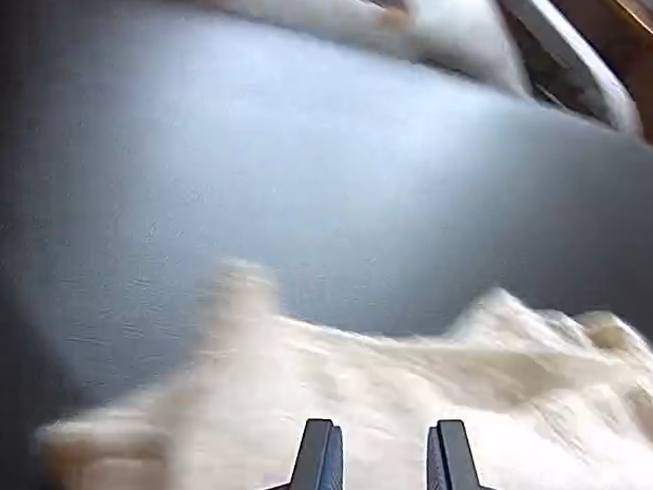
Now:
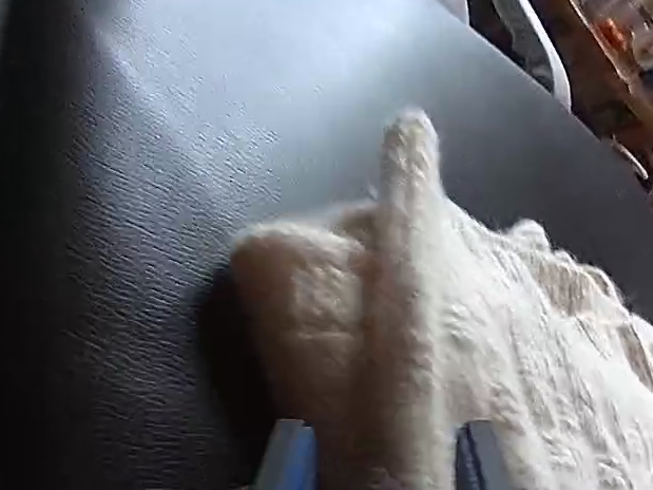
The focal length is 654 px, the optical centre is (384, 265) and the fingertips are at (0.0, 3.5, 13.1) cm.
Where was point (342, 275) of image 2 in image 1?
[127, 463]
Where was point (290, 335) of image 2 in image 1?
out of view
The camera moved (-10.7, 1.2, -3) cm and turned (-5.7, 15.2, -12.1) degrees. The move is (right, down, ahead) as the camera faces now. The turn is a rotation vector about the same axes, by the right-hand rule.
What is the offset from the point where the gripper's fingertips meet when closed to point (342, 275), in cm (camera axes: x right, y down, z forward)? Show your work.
Match in image 1: (127, 463)
Lens distortion: noticeable, but triangulation still works here
With the camera's turn undone = (127, 463) rotated by (5.7, -15.2, 12.1) degrees = (-129, 335)
Disparity in x = -129 - 342 = -471 px
Pixels from centre = -129 - 384 = -513 px
Depth = (focal length * move right - pixels from centre * move ahead) / disparity = (654 * (-10.7) - (-513) * (-3)) / (-471) = (-6997.8 - 1539) / (-471) = -8536.8 / (-471) = 18.1 cm
Right of the camera = (x - centre x) * depth / focal length = (342 - 384) * 18.1 / 654 = -1.2 cm
Down from the camera = (y - centre y) * depth / focal length = (275 - 265) * 18.1 / 654 = 0.3 cm
Offset = (right, down, depth) - fingertips = (-1.2, 0.3, 18.1) - (0.0, 3.5, 13.1) = (-1.2, -3.2, 5.0) cm
Is that point where the fingertips would close? no
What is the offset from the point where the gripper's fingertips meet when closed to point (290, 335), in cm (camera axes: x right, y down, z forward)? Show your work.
Match in image 1: out of view, so can't triangulate
Depth by eye: about 16.4 cm
Right of the camera = (x - centre x) * depth / focal length = (290 - 384) * 16.4 / 654 = -2.4 cm
Down from the camera = (y - centre y) * depth / focal length = (335 - 265) * 16.4 / 654 = 1.8 cm
Offset = (right, down, depth) - fingertips = (-2.4, 1.8, 16.4) - (0.0, 3.5, 13.1) = (-2.4, -1.7, 3.3) cm
Is that point where the fingertips would close? no
